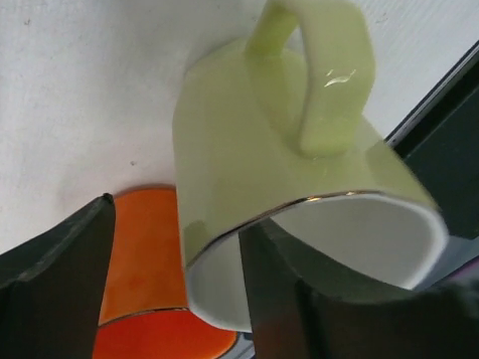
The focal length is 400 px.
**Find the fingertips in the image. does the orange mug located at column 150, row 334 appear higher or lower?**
lower

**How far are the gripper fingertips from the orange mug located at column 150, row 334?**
0.139 meters

